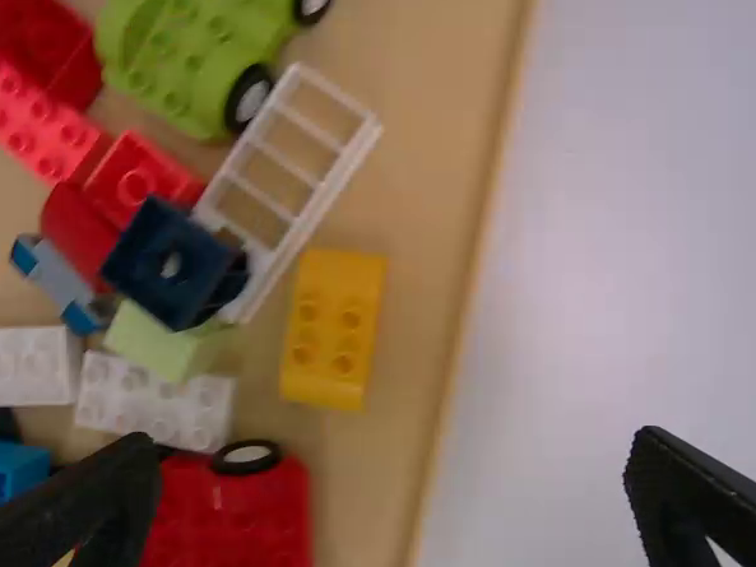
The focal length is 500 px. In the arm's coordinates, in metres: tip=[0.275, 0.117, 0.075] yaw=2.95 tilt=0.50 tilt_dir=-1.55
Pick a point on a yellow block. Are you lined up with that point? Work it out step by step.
Yellow block: pixel (335, 331)
Spot straight below the gripper: (425, 371)
Error right in the picture: about -0.032 m
Error up in the picture: about 0.018 m
Picture right, in the arm's axes = (cos(yaw), sin(yaw)) = (cos(2.95), sin(2.95)) = (-0.982, 0.190)
Picture up, in the arm's axes = (-sin(yaw), cos(yaw)) = (-0.190, -0.982)
Move = error right * picture right + error up * picture up = -0.032 * (-0.982, 0.190) + 0.018 * (-0.190, -0.982) = (0.028, -0.024) m
Goal = tip + move = (0.275, 0.117) + (0.028, -0.024) = (0.303, 0.093) m
Distance to move = sqrt(0.028^2 + (-0.024)^2) = 0.037 m
Lined up (within 0.02 m)? 0.037 >= 0.02, so no
